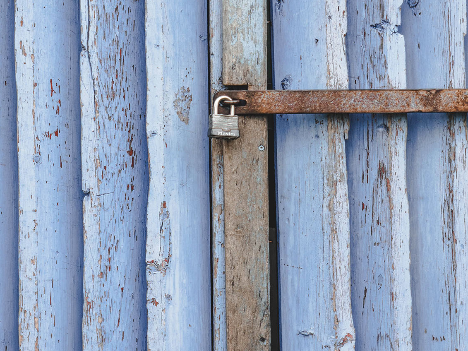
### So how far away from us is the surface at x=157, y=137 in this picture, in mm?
791 mm

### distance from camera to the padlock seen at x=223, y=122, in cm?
73.7 cm

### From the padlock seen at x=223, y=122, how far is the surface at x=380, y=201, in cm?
28.8 cm

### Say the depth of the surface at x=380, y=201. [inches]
32.4 in

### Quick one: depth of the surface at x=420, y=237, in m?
0.839 m

